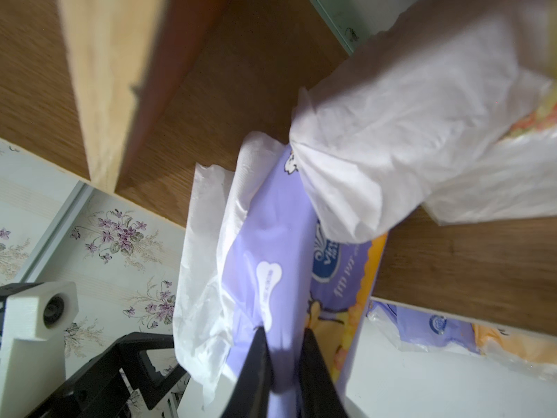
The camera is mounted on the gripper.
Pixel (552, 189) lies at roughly 3.4 in from the camera.
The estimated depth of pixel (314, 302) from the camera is 3.6 in.
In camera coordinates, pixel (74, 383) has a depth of 6.8 in.
